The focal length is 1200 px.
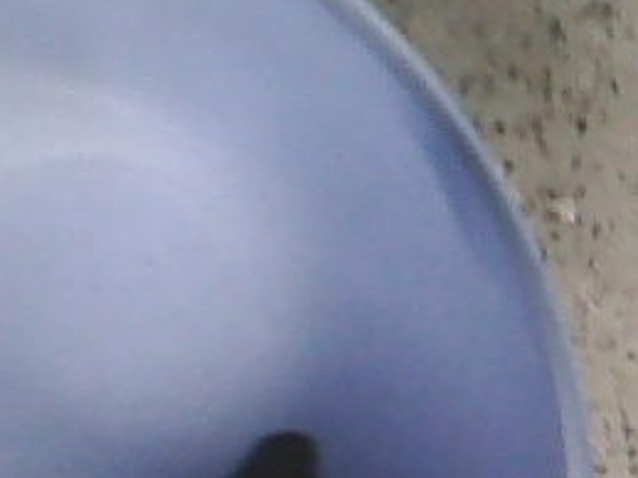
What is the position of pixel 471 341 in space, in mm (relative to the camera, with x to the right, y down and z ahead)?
(19, 13, 150)

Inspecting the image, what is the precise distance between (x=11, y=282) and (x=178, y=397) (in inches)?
1.28

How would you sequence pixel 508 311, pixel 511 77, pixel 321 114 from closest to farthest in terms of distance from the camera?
1. pixel 508 311
2. pixel 321 114
3. pixel 511 77

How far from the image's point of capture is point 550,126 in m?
0.197

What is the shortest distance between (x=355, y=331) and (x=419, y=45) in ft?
0.164

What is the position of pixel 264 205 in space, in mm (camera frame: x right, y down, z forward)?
(-8, -5, 193)

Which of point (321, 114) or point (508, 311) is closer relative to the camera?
point (508, 311)

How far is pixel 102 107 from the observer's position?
193 millimetres

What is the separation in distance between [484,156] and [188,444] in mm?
96

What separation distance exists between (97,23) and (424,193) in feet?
0.184

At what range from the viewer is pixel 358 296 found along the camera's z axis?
18.0cm

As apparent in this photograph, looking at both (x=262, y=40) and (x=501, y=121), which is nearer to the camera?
(x=262, y=40)

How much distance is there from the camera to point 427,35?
0.649 ft

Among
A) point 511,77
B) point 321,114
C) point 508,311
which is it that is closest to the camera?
point 508,311

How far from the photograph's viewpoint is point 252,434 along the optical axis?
0.203 metres

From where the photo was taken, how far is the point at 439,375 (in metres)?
0.160

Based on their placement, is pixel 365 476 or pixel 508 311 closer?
pixel 508 311

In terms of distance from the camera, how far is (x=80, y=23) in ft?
0.573

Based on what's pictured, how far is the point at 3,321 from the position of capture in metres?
0.205

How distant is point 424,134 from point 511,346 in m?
0.027

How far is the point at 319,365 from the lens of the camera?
0.625 ft

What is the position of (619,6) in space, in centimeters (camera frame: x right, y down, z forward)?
(4.9, -3.8, 19.2)

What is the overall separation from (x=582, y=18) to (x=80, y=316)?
95 mm
